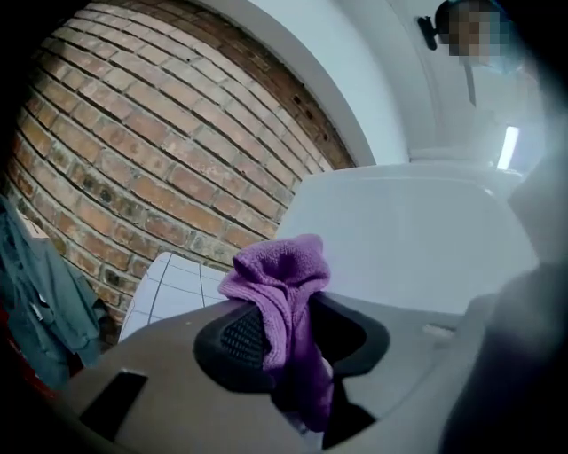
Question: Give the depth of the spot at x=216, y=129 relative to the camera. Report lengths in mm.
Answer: roughly 278 millimeters

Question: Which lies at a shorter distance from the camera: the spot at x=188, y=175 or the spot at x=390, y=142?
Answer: the spot at x=188, y=175

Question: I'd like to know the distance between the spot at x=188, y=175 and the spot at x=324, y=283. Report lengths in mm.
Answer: roughly 345 millimeters

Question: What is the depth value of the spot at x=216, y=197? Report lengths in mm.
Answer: roughly 310 millimeters

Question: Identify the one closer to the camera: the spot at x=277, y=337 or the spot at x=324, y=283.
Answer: the spot at x=277, y=337

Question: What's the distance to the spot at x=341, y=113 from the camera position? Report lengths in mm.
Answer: roughly 415 millimeters

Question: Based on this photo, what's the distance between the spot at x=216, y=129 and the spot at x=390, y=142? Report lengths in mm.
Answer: roughly 1056 millimeters

